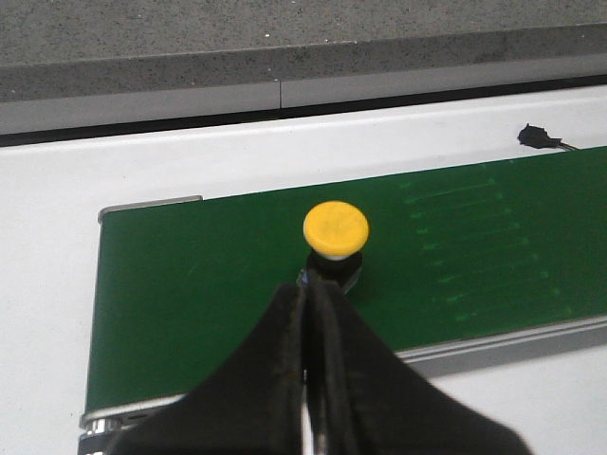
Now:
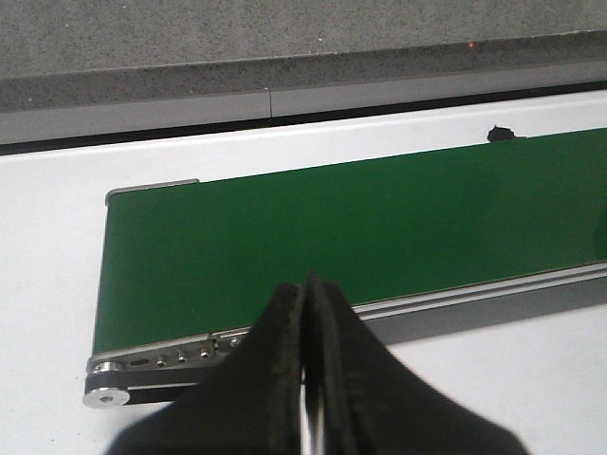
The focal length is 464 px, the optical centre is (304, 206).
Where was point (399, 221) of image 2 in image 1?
[426, 252]
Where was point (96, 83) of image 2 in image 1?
[86, 74]
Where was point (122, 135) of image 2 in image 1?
[117, 126]
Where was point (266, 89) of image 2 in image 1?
[276, 80]
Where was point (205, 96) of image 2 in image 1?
[208, 87]
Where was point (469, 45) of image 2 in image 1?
[506, 33]
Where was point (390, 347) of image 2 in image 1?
hidden
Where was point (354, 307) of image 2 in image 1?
hidden
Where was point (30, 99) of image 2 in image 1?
[13, 91]
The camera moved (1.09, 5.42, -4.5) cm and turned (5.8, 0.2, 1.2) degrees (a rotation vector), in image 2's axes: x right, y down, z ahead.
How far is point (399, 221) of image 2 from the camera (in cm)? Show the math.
In image 1: (426, 252)
Lens distortion: small
With the camera's turn undone = (426, 252) rotated by (-5.8, -0.2, -1.2) degrees = (428, 297)
Disparity in y = 297 − 221 = 76 px
Pixels from centre = 297 − 206 = 91 px
Depth = (focal length × move down − pixels from centre × move ahead) ÷ disparity = (464 × 5.42 − 91 × (-4.5)) ÷ 76 = (2514.88 − (-409.5)) ÷ 76 = 2924.38 ÷ 76 = 38.5 cm
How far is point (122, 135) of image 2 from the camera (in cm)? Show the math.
In image 1: (117, 126)
Lens distortion: small
With the camera's turn undone = (117, 126) rotated by (-5.8, -0.2, -1.2) degrees = (116, 178)
Disparity in y = 178 − 135 = 43 px
Pixels from centre = 178 − 206 = -28 px
Depth = (focal length × move down − pixels from centre × move ahead) ÷ disparity = (464 × 5.42 − (-28) × (-4.5)) ÷ 43 = (2514.88 − 126) ÷ 43 = 2388.88 ÷ 43 = 55.6 cm
